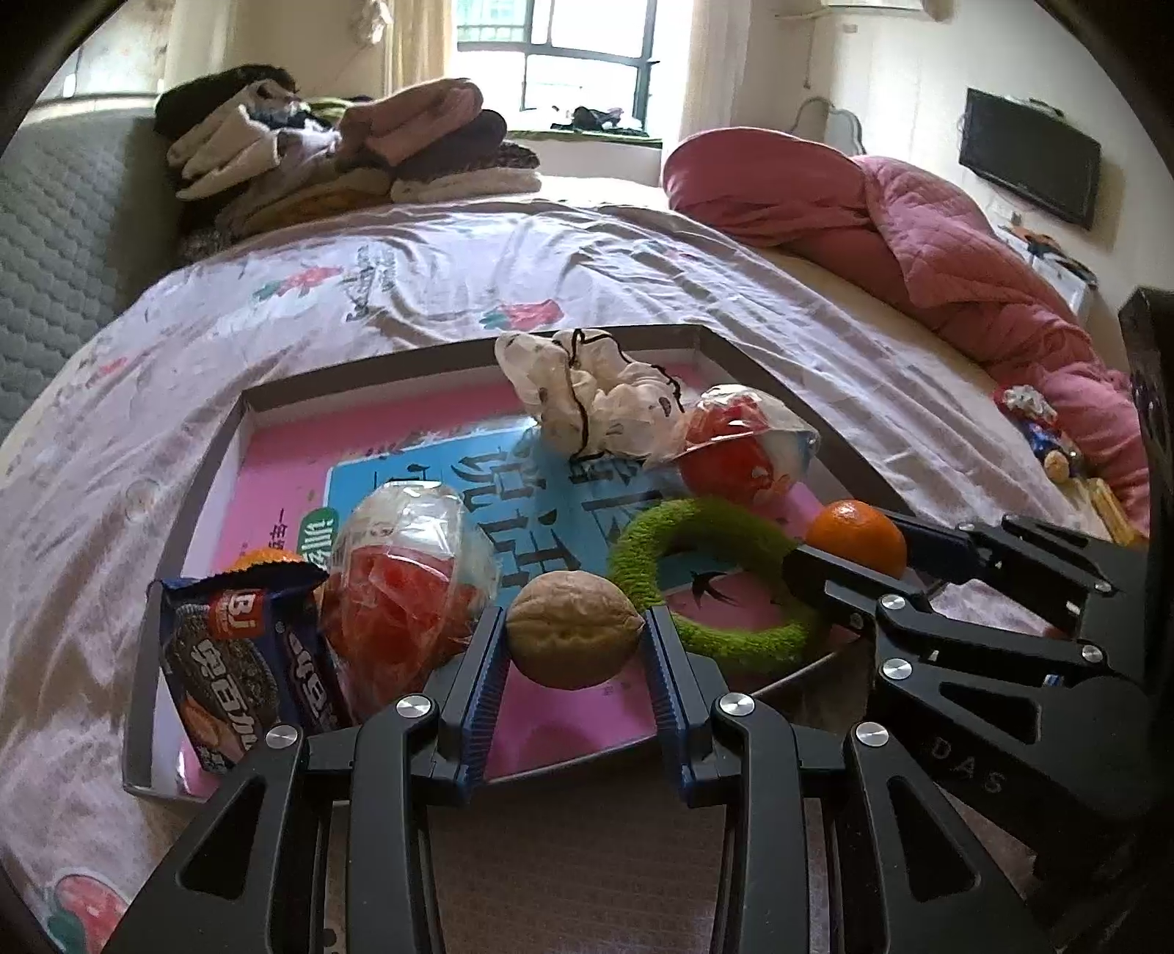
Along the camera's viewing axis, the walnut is 10.3 cm out.
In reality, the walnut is 3.2 cm wide.
